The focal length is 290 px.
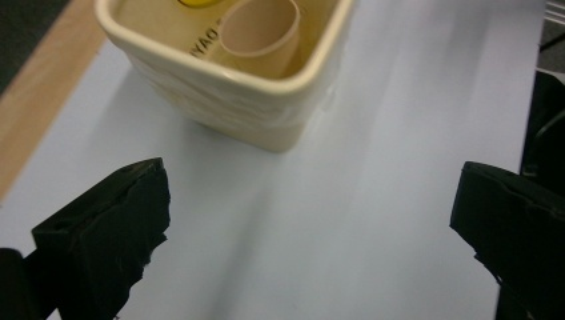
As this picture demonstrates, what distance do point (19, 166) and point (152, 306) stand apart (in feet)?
0.749

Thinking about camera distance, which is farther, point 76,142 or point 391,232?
point 76,142

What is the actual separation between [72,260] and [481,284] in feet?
1.094

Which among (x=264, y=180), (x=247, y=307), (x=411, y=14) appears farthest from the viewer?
(x=411, y=14)

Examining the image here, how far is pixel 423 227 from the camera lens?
11.41 inches

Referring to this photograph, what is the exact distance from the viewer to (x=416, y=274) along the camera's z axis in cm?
27.8

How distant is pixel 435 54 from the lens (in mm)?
344

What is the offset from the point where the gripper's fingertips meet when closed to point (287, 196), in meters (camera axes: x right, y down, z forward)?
(-0.005, 0.030, 0.187)

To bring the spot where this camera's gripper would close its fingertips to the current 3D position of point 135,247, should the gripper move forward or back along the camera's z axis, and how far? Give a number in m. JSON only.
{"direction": "back", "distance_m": 0.042}

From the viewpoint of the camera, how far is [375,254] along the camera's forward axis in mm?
283

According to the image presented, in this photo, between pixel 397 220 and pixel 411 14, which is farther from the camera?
pixel 411 14

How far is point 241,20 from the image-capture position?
0.873 ft

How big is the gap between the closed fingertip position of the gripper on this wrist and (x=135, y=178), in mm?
62

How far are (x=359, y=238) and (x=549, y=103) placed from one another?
315mm

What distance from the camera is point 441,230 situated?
11.36 inches

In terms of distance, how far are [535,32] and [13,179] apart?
25.01 inches

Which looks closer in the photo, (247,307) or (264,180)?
(247,307)

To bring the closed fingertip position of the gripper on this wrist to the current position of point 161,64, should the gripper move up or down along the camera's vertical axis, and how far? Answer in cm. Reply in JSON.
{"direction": "up", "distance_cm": 7.2}

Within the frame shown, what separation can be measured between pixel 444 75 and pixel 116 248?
37.4 cm

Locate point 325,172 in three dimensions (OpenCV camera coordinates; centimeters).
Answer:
(4.6, 1.3, 30.7)

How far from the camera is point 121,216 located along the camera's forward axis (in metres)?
0.067

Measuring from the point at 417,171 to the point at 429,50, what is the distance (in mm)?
154

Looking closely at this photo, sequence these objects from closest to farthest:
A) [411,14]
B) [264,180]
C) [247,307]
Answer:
[247,307], [264,180], [411,14]

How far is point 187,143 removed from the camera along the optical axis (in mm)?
319

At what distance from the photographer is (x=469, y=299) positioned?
0.889 feet

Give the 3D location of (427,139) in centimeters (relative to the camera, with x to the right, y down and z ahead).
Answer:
(15.8, -2.3, 31.5)

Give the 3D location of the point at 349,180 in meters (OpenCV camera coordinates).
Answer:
(0.070, 0.021, 0.304)
